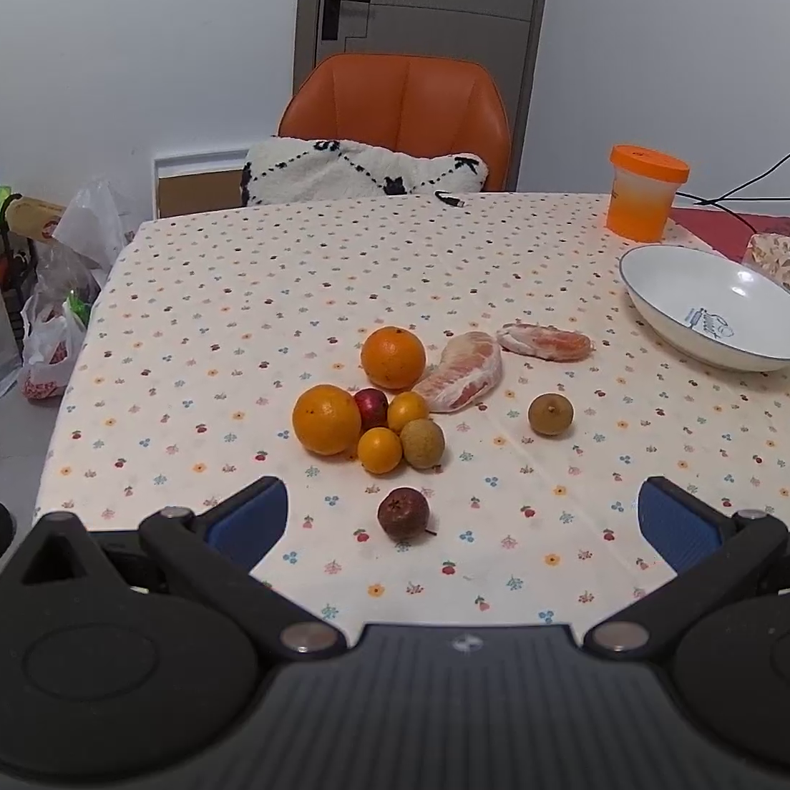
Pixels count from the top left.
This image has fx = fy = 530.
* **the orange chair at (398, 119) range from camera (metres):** 1.041
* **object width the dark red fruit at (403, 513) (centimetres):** 2.5
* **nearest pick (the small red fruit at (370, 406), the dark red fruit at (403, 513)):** dark red fruit
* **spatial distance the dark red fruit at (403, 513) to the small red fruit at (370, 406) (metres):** 0.078
